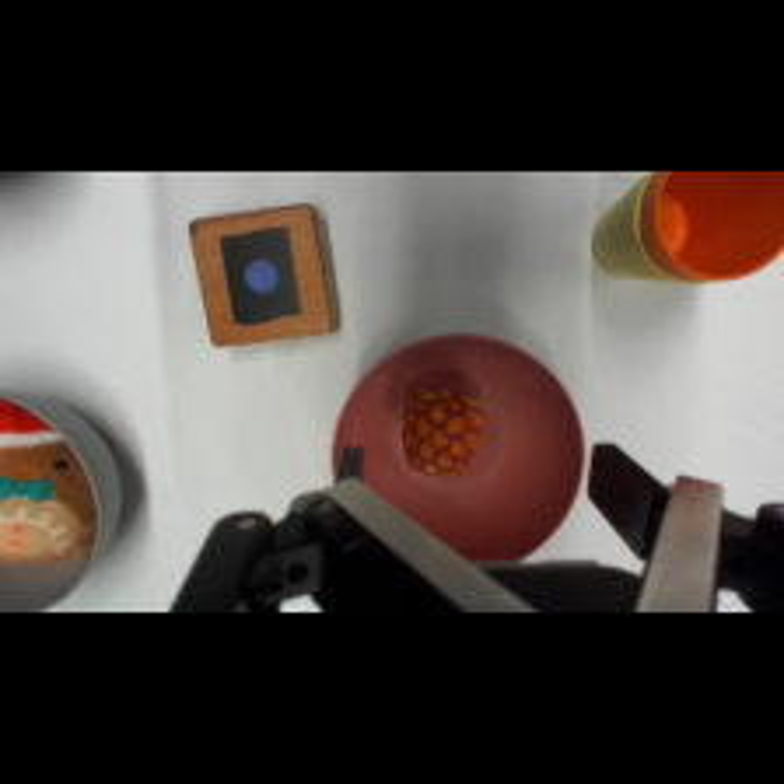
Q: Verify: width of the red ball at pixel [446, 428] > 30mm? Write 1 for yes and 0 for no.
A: 1
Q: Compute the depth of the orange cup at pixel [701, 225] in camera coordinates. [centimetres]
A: ~28.9cm
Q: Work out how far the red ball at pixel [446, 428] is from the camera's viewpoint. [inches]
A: ~13.2in
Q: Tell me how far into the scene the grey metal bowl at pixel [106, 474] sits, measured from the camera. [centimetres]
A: ~31.7cm
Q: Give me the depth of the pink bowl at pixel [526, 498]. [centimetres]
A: ~33.1cm
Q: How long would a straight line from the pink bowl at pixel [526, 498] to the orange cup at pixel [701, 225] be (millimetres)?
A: ~228mm
